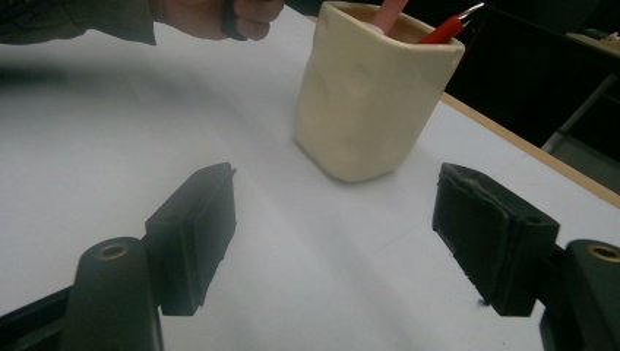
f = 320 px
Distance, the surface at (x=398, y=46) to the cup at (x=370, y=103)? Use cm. approx. 3.6 cm
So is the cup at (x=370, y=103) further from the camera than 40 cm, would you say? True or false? false
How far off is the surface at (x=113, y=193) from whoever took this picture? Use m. approx. 0.184 m
